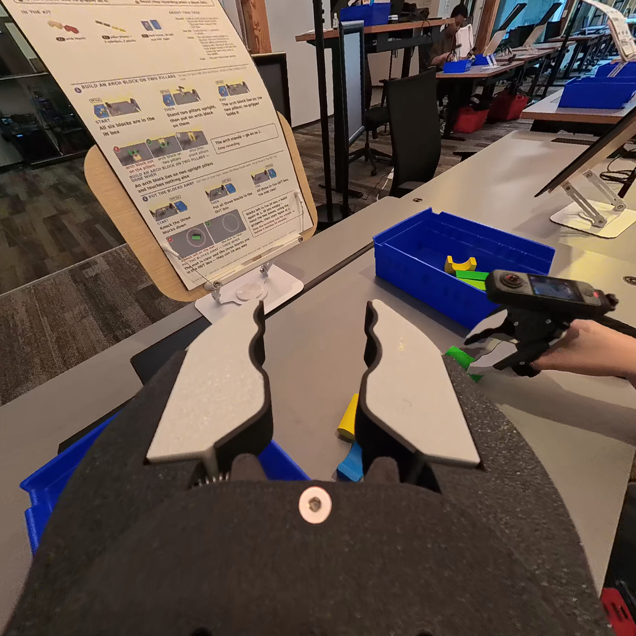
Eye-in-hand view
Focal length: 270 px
How much further away from here is the yellow arch block at pixel 465,266 than the instruction sheet at pixel 165,137? No need to be exact.
~25 centimeters.
I'd like to know which is nearer the camera: the wooden-backed stand at pixel 103,192 or the blue box at pixel 413,265.
The wooden-backed stand.
Can you tell how far the grey counter at pixel 309,344 is from the camera? No need to be exact.
~52 centimeters.
Between pixel 35,298 and the blue block at pixel 351,464, what's closest to the camera?
The blue block at pixel 351,464.
